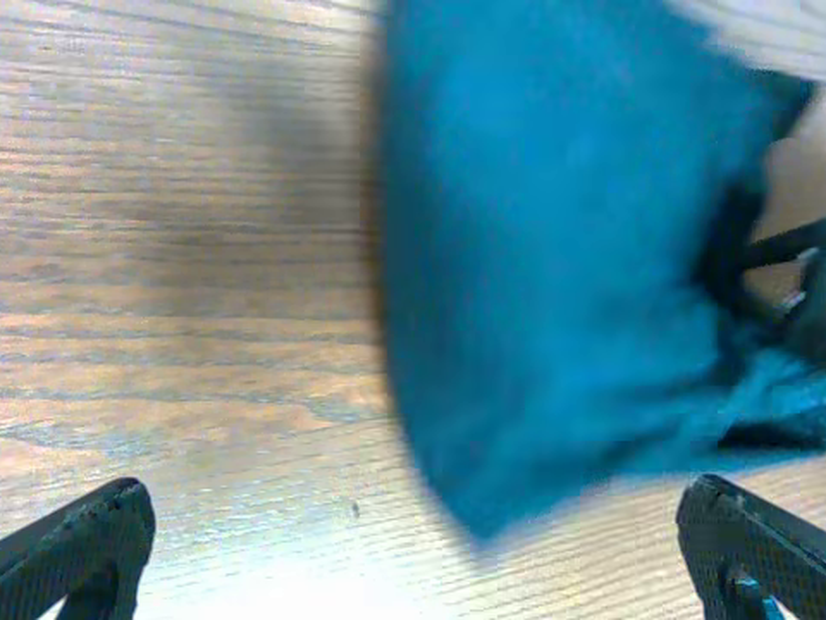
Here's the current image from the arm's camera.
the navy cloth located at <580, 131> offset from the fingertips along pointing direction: 10.0 in.
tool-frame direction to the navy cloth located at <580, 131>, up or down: Up.
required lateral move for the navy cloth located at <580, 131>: Right.
